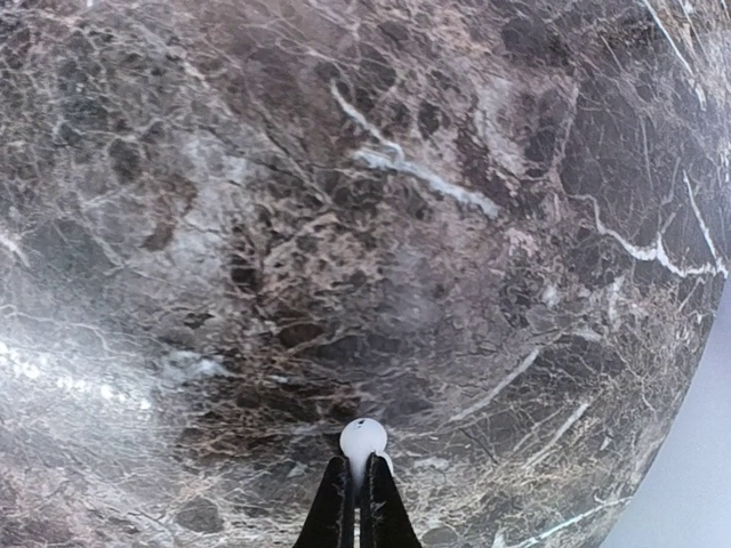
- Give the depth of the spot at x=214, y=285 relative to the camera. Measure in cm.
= 9.1
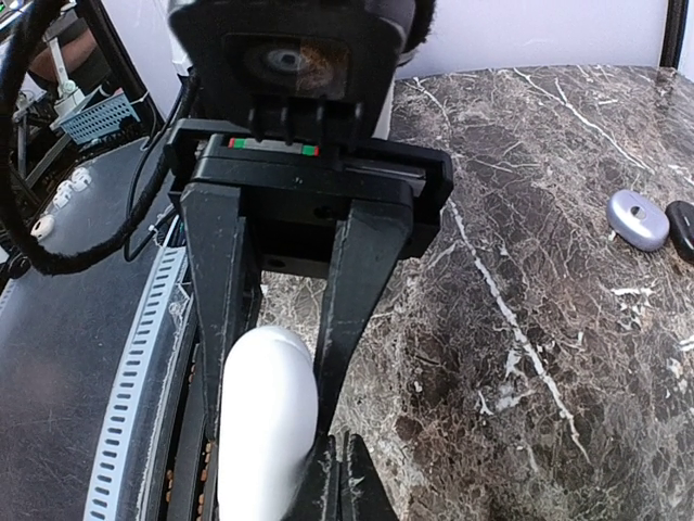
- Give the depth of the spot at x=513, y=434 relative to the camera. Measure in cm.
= 19.5
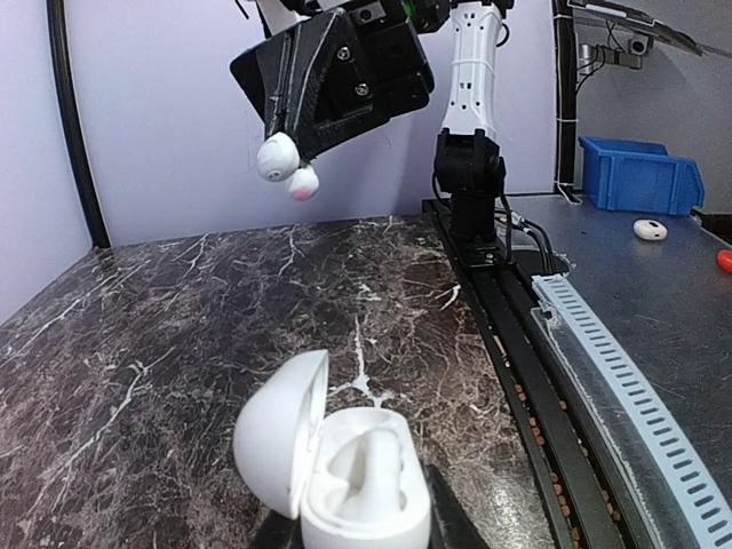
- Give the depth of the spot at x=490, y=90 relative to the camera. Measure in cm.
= 44.3
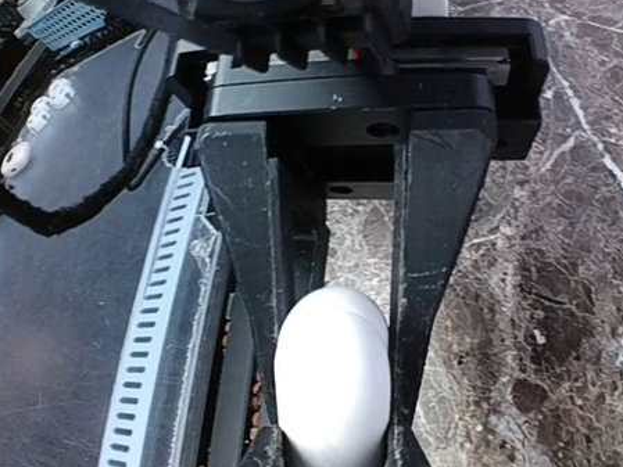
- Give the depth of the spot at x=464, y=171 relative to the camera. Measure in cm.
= 9.7
